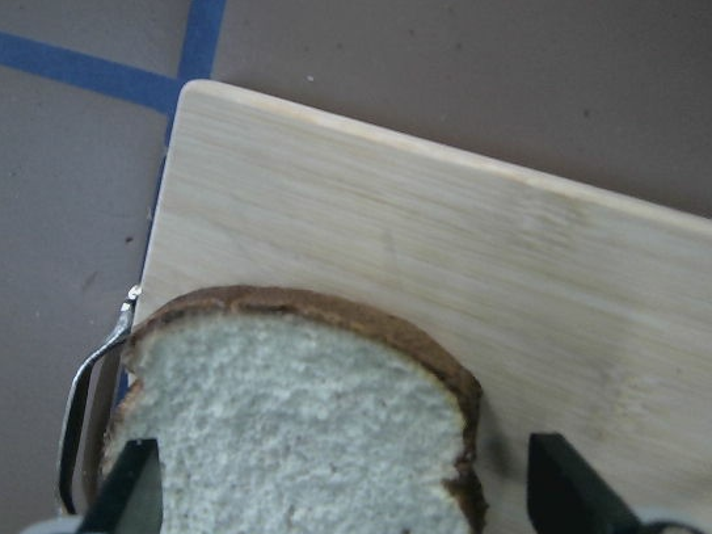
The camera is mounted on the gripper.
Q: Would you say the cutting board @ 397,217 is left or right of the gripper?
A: Right
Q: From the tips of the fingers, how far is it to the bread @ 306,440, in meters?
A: About 0.013 m
